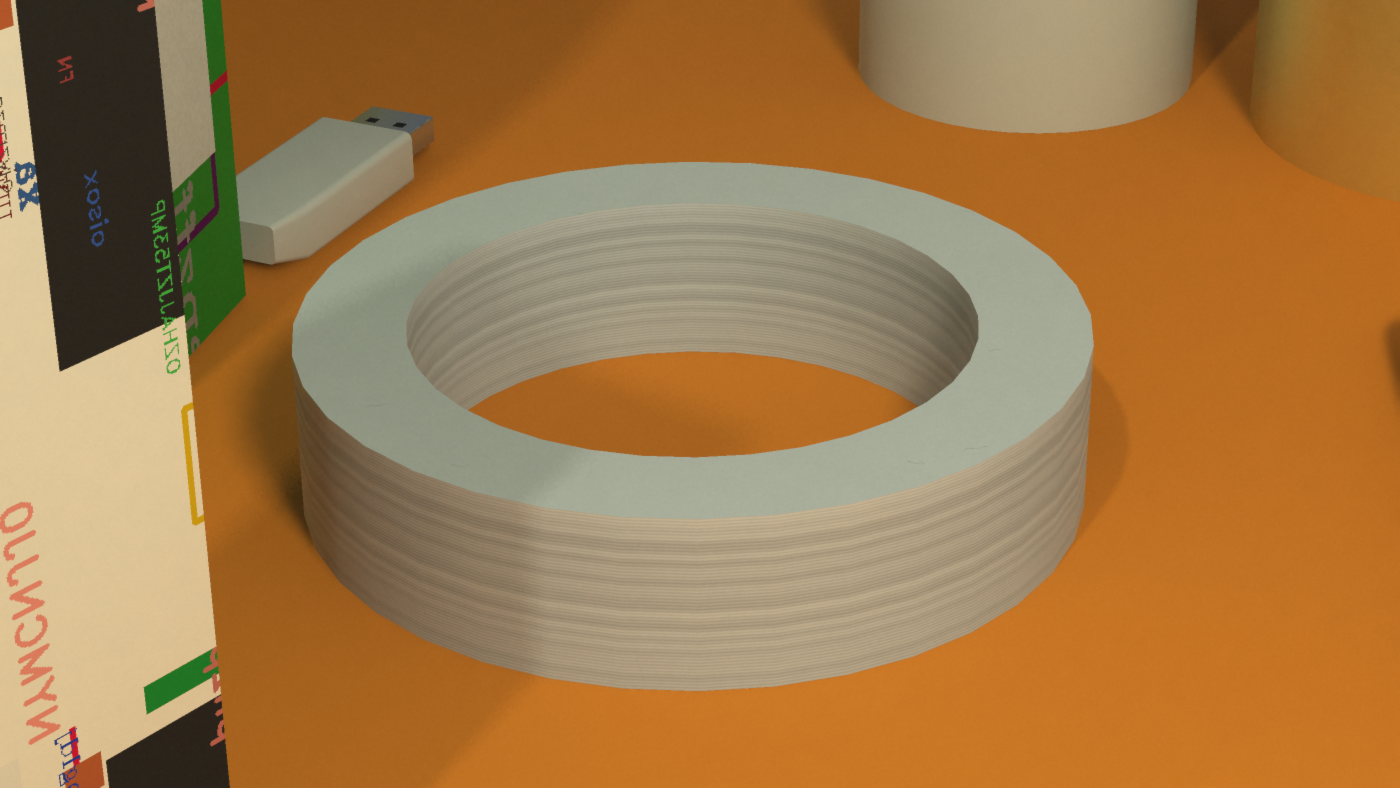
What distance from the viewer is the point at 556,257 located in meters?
0.428

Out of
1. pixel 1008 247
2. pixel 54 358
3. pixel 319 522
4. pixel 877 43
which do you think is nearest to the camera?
pixel 54 358

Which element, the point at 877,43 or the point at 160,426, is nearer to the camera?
the point at 160,426

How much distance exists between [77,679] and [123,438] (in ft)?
0.078

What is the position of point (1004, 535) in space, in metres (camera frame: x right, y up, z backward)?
(0.038, -0.018, -0.371)

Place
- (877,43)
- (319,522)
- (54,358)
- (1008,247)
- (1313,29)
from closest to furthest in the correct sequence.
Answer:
(54,358)
(319,522)
(1008,247)
(1313,29)
(877,43)

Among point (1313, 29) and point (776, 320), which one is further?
point (1313, 29)

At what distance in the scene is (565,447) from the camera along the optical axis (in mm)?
366

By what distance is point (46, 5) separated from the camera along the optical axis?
0.829 feet

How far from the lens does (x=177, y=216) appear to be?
0.429m

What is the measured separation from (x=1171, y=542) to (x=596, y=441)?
8.1cm

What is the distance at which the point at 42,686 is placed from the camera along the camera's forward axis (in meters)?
0.276

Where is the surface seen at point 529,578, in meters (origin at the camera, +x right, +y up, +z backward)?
(-0.020, -0.022, -0.358)

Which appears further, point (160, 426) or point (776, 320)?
point (776, 320)

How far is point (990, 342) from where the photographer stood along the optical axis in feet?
1.280

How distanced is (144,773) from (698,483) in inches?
3.54

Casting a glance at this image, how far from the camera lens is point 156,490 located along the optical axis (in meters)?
0.280

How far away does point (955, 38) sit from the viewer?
511 millimetres

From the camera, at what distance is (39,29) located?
0.830 ft

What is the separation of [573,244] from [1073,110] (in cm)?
12.1

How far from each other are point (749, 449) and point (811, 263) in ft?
0.105

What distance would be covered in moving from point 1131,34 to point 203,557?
0.265 metres

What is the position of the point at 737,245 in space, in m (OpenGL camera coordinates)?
(0.005, 0.022, -0.433)
